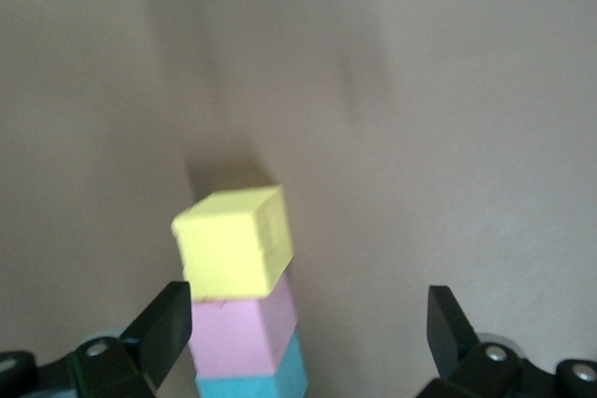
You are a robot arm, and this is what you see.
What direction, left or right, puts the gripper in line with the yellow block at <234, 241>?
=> To line up with the yellow block at <234, 241>, the gripper must shift left.
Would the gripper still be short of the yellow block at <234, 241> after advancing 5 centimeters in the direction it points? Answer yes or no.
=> yes
